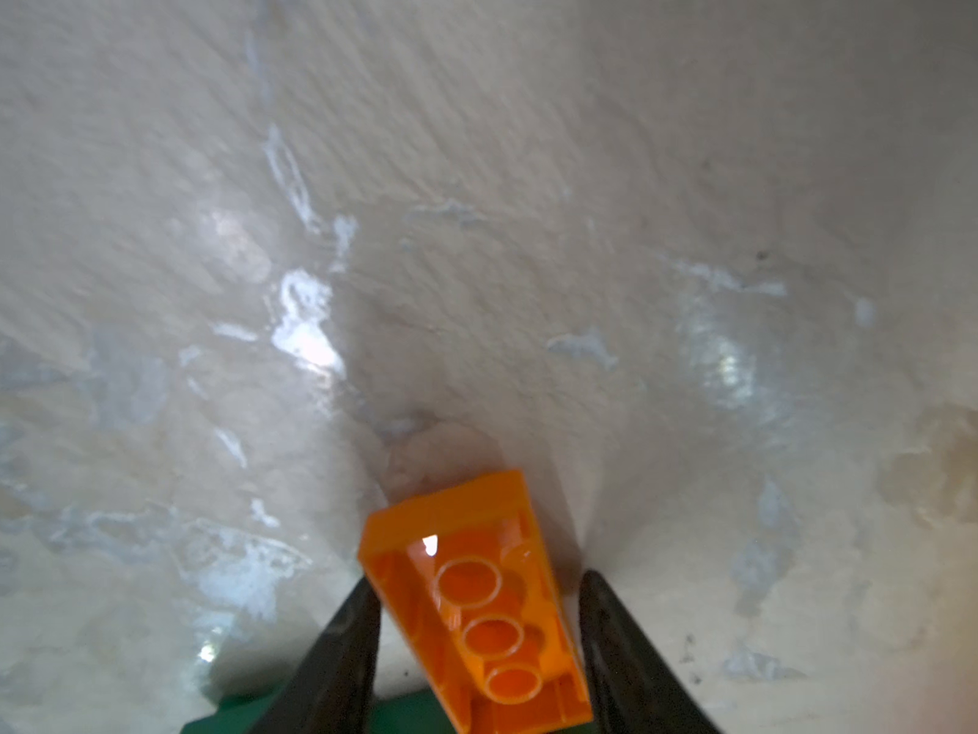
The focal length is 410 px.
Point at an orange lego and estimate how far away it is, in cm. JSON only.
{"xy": [455, 564], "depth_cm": 7.6}
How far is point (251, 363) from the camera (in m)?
0.071
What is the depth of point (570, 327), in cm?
7.0
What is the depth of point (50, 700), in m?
0.101
